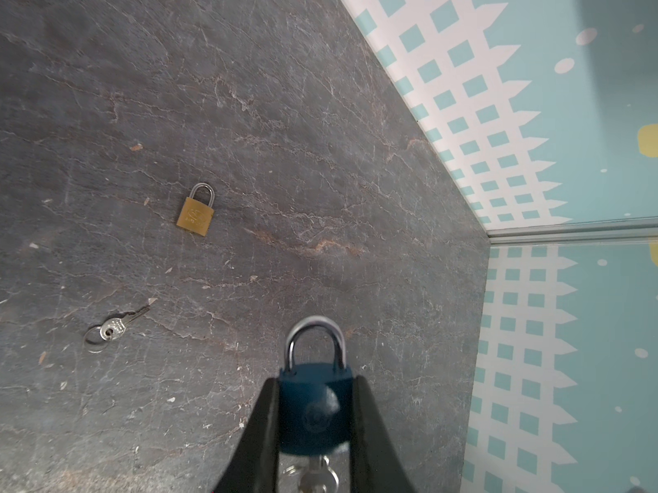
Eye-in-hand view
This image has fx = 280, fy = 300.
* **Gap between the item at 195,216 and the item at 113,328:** 6.2 centimetres
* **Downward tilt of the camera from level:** 46 deg
